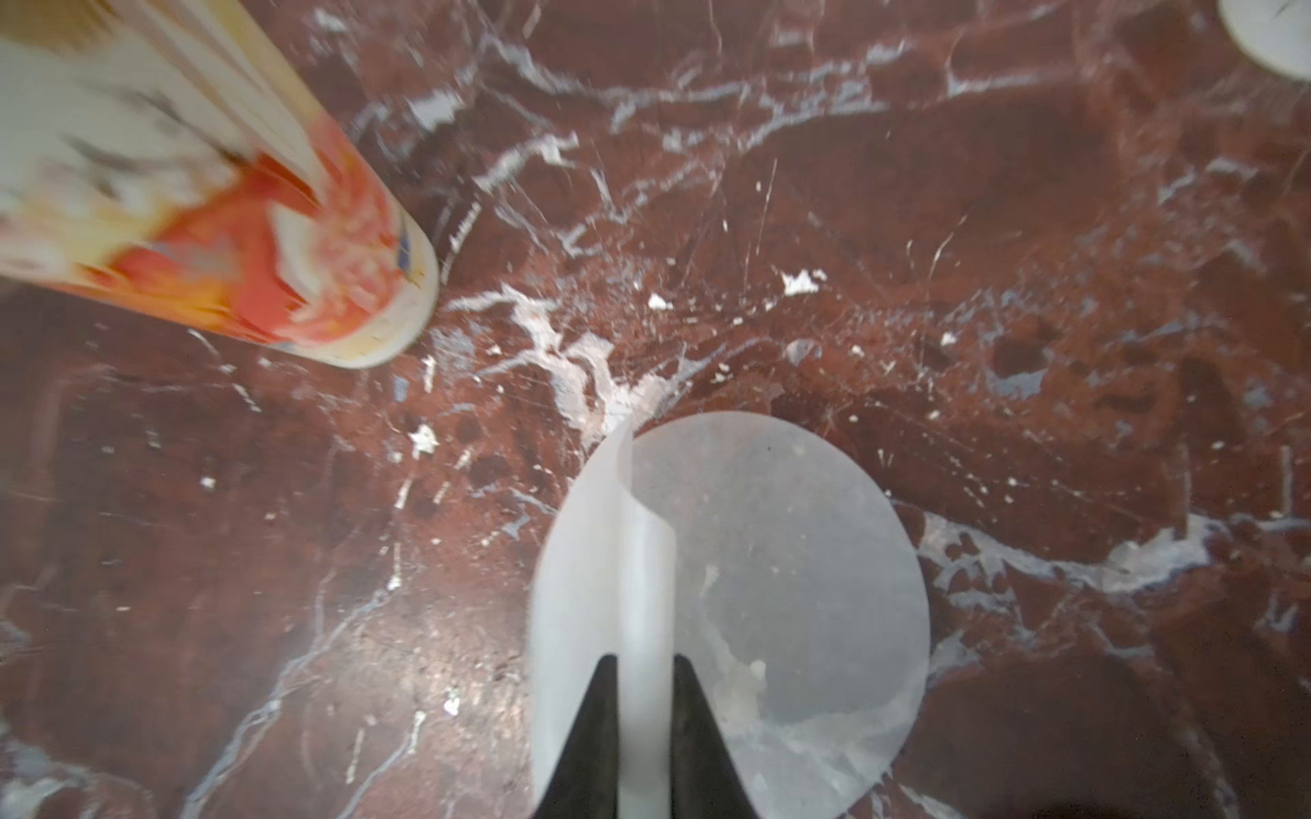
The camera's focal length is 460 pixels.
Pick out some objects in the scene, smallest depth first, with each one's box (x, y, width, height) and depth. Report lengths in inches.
orange floral canister: [0, 0, 439, 367], 3.2 in
white round object: [632, 412, 297, 407], 5.8 in

